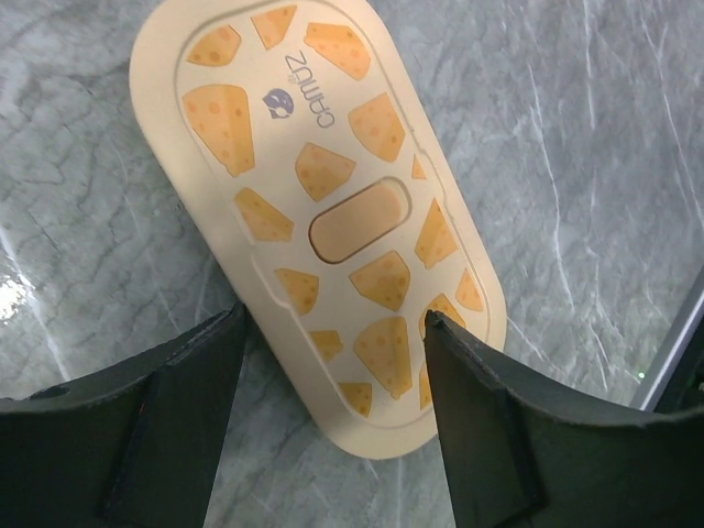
Find the distance between the point at (152, 213) and the camera. Report lengths in millimeters.
Answer:
Around 142 mm.
Find the depth of the point at (441, 416). Report lengths in millimeters.
Answer:
Around 122 mm.
For the point at (425, 46) and the point at (161, 415), which is farther from the camera?
Answer:
The point at (425, 46).
Of the point at (356, 338) and the point at (427, 444), which lies nearer to the camera?
Answer:
The point at (356, 338).
If I'm looking through this camera, how far away is the point at (418, 163) in millimeters?
Answer:
Around 176 mm.
Taking depth into account, what's the distance between the point at (427, 444) and the point at (152, 213) in millimeters?
Answer:
Around 147 mm.
